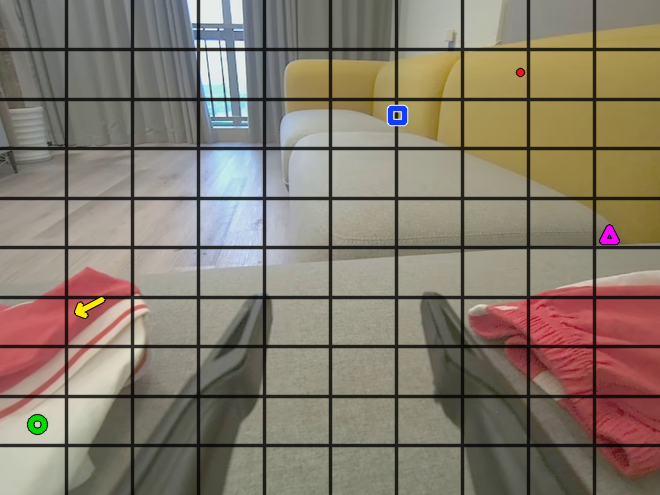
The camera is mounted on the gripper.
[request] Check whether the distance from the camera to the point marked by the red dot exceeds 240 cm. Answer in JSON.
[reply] {"answer": false}
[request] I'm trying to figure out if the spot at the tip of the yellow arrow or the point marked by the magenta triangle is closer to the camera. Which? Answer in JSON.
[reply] {"answer": "spot at the tip of the yellow arrow"}
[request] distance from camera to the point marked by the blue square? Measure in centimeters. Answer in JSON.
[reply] {"answer_cm": 209.9}
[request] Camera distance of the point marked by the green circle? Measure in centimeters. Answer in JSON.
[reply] {"answer_cm": 16.4}
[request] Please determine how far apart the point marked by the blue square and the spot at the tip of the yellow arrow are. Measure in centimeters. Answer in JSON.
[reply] {"answer_cm": 209.7}
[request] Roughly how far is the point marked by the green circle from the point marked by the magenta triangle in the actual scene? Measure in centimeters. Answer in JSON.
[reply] {"answer_cm": 81.5}
